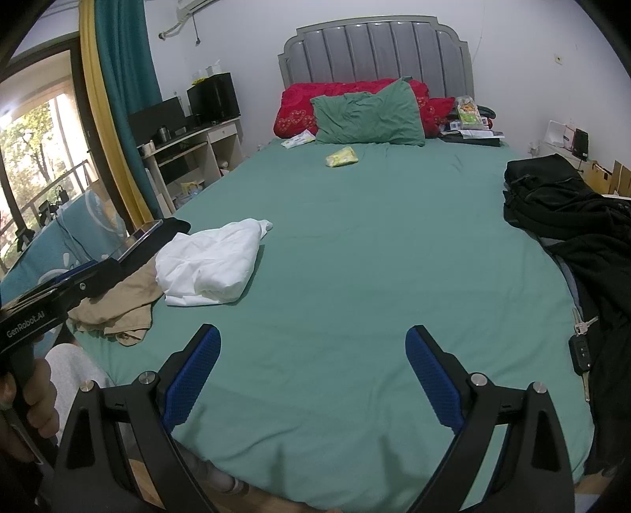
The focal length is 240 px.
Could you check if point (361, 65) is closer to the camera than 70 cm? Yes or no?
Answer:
no
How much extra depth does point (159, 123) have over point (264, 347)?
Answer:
approximately 107.9 cm
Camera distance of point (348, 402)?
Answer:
approximately 23.6 cm
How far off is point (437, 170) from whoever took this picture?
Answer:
approximately 69.3 cm
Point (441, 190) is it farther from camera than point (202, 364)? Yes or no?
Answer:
yes
